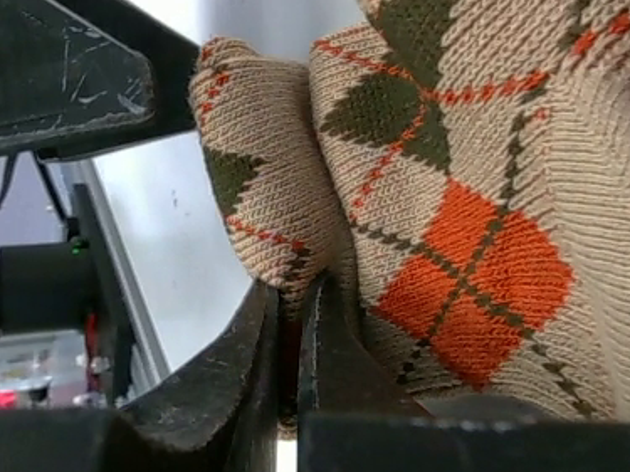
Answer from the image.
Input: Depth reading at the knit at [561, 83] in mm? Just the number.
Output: 80
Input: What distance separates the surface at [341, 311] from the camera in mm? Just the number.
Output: 118
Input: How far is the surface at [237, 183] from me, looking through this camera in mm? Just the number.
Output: 131
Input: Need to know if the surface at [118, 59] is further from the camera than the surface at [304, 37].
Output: nope
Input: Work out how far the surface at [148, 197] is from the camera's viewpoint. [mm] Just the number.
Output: 345
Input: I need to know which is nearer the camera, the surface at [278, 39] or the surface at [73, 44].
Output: surface at [73, 44]
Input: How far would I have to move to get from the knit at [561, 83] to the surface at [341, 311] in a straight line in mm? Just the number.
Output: 56
